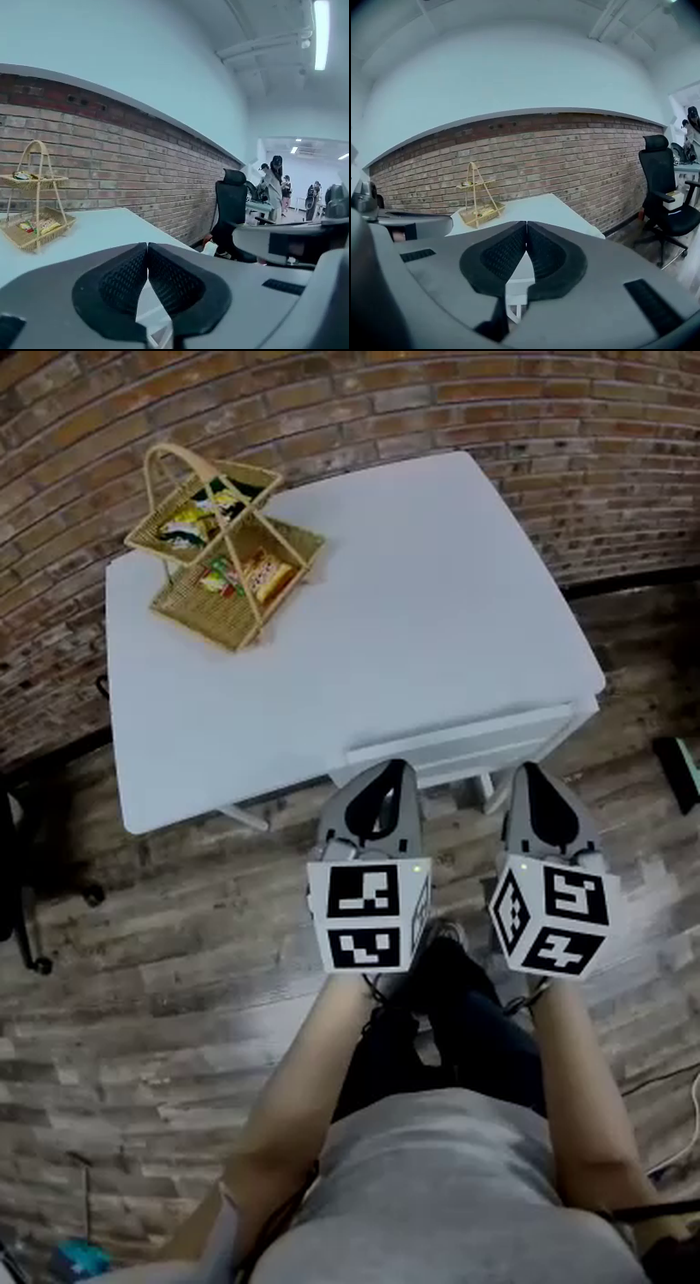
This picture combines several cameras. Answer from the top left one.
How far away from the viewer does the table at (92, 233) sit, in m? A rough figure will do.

Around 0.4 m

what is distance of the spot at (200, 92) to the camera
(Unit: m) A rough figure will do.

Around 1.2 m

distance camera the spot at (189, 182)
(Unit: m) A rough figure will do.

Around 1.4 m

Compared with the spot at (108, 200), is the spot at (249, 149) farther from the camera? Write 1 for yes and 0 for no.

1

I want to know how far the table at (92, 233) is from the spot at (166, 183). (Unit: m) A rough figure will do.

Around 0.8 m

